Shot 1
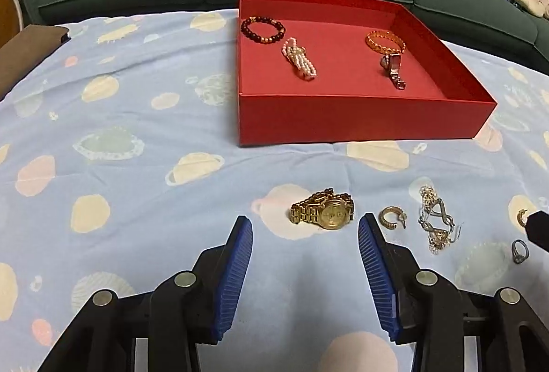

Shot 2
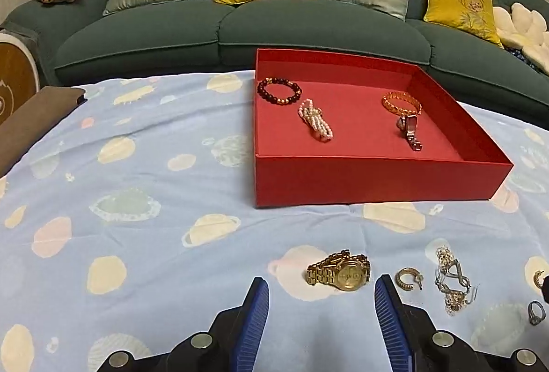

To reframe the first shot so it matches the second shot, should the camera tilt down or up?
up

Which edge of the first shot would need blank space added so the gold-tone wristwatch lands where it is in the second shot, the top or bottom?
top

